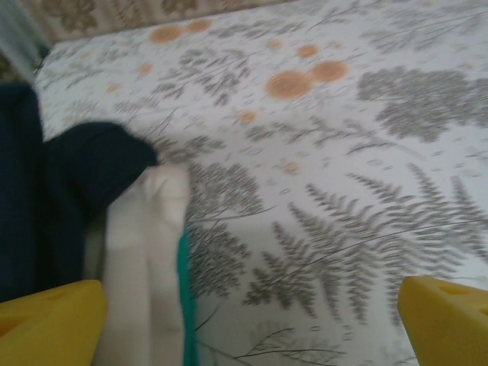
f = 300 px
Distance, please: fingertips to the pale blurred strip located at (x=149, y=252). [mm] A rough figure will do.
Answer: About 67mm.
